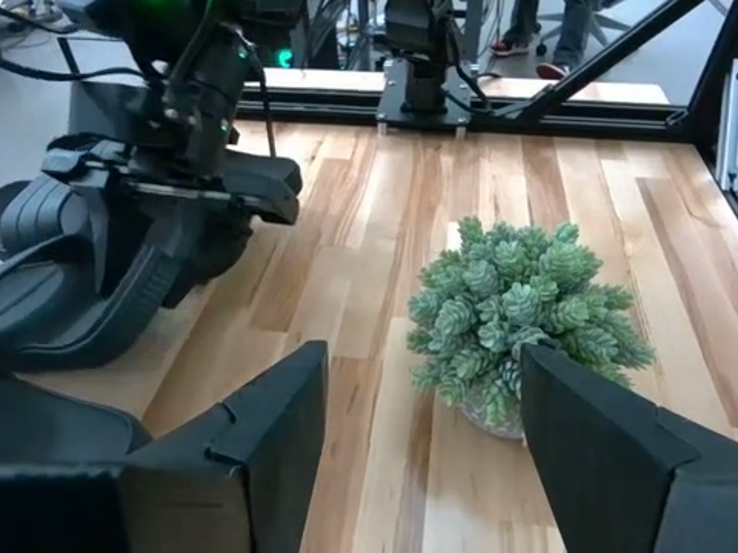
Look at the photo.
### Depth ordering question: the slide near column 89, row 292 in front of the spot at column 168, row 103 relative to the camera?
no

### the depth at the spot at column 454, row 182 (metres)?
The spot at column 454, row 182 sits about 0.612 metres away.

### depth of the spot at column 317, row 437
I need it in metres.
It's roughly 0.095 metres from the lens.

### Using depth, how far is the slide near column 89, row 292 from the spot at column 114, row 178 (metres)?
About 0.097 metres apart.

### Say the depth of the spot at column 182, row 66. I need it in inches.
12.6 inches, roughly.

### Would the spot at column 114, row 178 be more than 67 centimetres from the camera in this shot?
no

